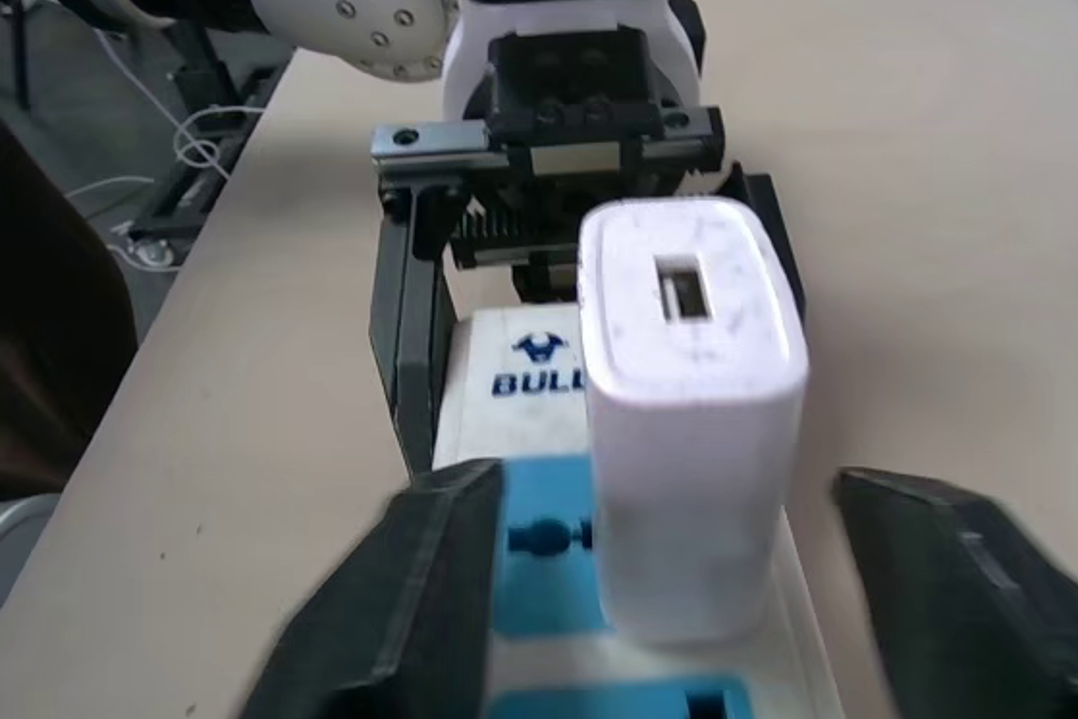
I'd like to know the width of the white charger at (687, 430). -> 2.3cm.
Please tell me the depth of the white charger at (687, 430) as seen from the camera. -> 8.2cm.
